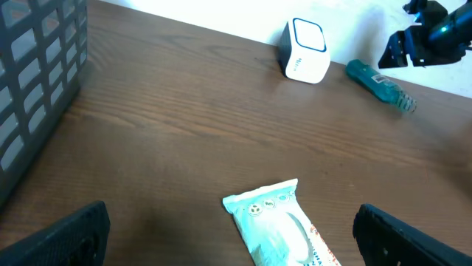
Q1. Tell me the width of the teal translucent plastic bottle in the real world.
A1. around 5.1cm

Q2. How far off is the white barcode scanner from whoever took this picture?
A2. around 45.6cm

Q3. How far off is the teal translucent plastic bottle from whoever took this picture?
A3. around 53.7cm

Q4. What is the real-world size of the teal translucent plastic bottle at its longest?
A4. around 18.9cm

Q5. how far is the teal translucent plastic bottle at (386,89) from the packet at (284,241) in real life
A5. around 48.4cm

